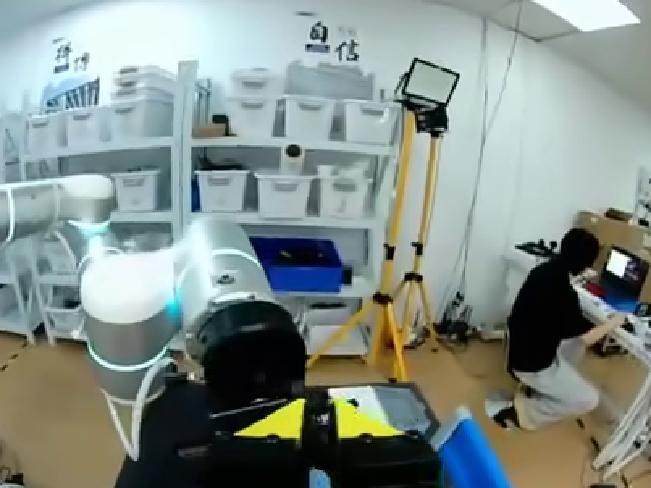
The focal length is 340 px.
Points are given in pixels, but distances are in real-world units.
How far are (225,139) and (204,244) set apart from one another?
1.495 metres

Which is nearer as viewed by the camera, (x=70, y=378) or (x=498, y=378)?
(x=70, y=378)

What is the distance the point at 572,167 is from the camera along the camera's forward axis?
2.519m

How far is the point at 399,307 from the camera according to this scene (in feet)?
8.136

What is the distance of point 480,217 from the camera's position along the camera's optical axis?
8.268 feet

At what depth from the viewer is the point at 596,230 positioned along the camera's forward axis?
237.9 centimetres

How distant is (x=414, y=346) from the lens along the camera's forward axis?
2433 millimetres

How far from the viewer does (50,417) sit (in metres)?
1.246

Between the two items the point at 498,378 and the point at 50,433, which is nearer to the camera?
the point at 50,433

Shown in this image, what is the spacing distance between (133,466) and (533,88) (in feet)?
10.933

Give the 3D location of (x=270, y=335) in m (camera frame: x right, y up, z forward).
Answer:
(-0.031, -0.051, 0.187)

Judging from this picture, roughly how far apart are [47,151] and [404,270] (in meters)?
2.645

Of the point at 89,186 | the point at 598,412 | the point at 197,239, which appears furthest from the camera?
the point at 598,412

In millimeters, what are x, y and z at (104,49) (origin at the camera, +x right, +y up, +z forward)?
(-1621, 1509, 1839)

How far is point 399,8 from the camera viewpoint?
203.4 centimetres

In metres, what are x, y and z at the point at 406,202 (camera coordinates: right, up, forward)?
(0.576, 0.301, 2.392)

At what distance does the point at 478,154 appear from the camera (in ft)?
7.819

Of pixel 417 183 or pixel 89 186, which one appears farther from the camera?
pixel 417 183

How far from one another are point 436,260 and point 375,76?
1.452m

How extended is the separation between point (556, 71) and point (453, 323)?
8.245 ft

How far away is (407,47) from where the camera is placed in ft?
6.974

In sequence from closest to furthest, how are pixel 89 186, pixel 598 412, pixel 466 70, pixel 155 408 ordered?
pixel 89 186
pixel 155 408
pixel 598 412
pixel 466 70

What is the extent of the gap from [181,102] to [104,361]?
5.456 ft
